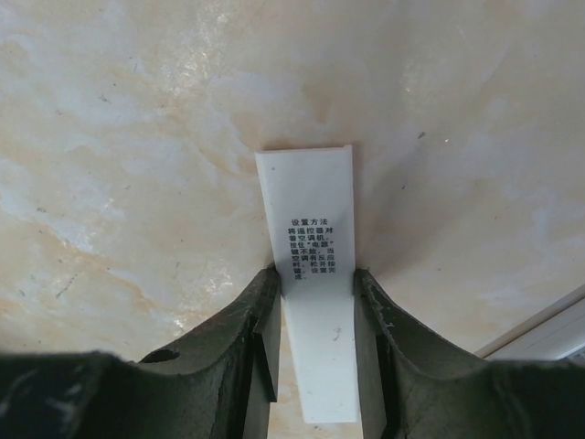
Input: Need the closer of the spot at pixel (473, 36) and the spot at pixel (455, 190) to the camera.
Output: The spot at pixel (473, 36), it seems.
Input: Need the closer of the spot at pixel (399, 361) and the spot at pixel (384, 146) to the camera.
Output: The spot at pixel (399, 361), it seems.
Input: Need the closer of the thin white lid at (310, 238) and the spot at pixel (260, 327) to the camera.
Output: The spot at pixel (260, 327), it seems.
Input: distance from camera to the spot at pixel (232, 140)?
Output: About 12.1 centimeters from the camera.
Input: what is distance of the spot at pixel (57, 31) to the camera
Output: Roughly 10.9 centimeters from the viewpoint.
Input: how far apart the thin white lid at (310, 238) and the spot at pixel (260, 327)
Output: Around 4.6 centimeters.
